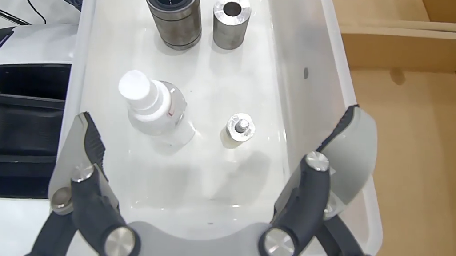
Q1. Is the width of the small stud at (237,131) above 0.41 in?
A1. Yes.

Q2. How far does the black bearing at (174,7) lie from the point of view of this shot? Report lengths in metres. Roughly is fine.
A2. The depth of the black bearing at (174,7) is 0.19 m.

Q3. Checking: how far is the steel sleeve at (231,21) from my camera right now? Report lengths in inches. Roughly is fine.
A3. From the viewpoint of this photo, the steel sleeve at (231,21) is 8 in away.

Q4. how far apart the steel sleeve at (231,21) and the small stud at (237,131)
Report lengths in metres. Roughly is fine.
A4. The straight-line distance between the steel sleeve at (231,21) and the small stud at (237,131) is 0.11 m.

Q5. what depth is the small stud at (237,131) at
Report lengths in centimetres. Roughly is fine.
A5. The distance from the camera to the small stud at (237,131) is 19 cm.

